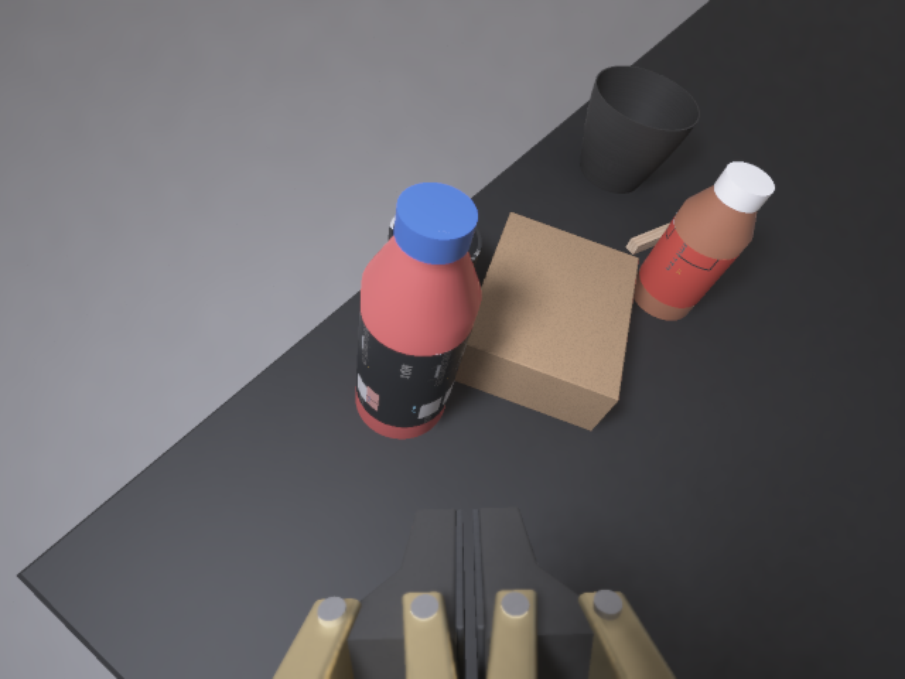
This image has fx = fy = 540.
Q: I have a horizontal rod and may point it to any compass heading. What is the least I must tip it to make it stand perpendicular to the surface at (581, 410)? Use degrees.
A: 0°
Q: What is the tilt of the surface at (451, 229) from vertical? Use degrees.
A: 90°
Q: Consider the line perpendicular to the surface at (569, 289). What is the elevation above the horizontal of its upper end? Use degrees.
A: 90°
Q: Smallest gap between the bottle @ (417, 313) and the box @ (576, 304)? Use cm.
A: 0.6 cm
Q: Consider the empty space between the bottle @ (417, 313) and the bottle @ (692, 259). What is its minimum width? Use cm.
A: 16.6 cm
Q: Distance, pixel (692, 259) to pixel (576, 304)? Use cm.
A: 8.5 cm
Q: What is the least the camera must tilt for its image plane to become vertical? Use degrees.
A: 54°
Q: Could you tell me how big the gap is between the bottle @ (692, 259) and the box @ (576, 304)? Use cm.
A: 1.5 cm
